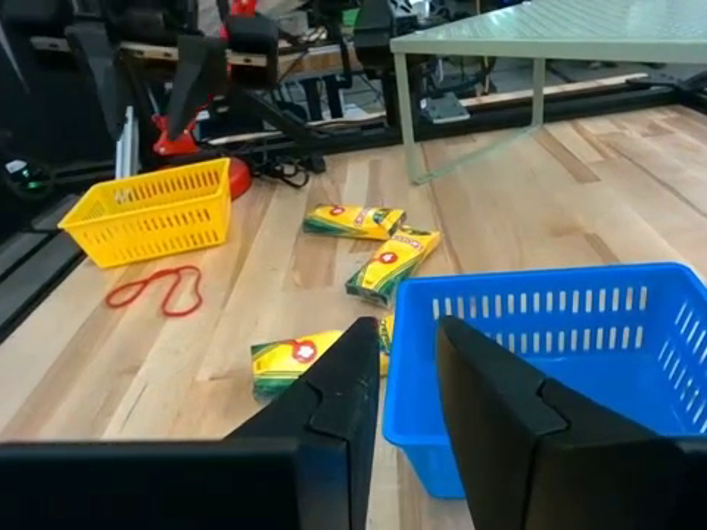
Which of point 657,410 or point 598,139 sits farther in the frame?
point 598,139

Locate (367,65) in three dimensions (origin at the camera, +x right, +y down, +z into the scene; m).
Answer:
(0.018, -0.258, 0.613)

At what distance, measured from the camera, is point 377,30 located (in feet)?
1.886

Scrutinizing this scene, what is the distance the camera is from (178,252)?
0.483 metres

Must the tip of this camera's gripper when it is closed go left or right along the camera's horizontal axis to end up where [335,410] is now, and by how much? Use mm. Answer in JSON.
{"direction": "left", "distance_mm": 17}

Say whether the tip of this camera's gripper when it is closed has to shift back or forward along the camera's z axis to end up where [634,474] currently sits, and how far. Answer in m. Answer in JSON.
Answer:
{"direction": "back", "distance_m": 0.068}

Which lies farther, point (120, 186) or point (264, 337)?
point (120, 186)

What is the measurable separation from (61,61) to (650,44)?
0.409m

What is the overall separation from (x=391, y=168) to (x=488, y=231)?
203 millimetres

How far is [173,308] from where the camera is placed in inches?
15.92

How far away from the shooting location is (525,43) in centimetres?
34.5

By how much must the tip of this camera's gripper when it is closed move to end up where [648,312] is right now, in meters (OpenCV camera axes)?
(0.147, 0.009, 0.146)

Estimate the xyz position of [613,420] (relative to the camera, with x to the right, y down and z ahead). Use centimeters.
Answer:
(3.4, 2.0, 6.1)

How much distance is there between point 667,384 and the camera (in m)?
0.241

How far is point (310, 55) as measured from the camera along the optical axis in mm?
1535

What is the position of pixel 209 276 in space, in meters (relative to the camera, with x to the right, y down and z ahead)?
(-0.130, 0.010, 0.440)

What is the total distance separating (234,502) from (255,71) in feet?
1.298

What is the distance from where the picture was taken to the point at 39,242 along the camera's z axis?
9.713 feet

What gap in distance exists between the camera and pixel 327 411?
6.4cm

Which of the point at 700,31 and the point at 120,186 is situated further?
the point at 120,186

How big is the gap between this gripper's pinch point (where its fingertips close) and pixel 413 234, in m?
0.293

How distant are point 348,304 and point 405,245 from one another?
6.7 cm

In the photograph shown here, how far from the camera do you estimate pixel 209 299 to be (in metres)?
0.406

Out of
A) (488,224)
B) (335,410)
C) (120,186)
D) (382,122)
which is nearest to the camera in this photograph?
(335,410)

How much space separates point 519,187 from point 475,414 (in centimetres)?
44.4

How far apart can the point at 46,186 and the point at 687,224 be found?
823mm

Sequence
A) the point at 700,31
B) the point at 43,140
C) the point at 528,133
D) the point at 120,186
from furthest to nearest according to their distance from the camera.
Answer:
the point at 43,140 → the point at 528,133 → the point at 120,186 → the point at 700,31
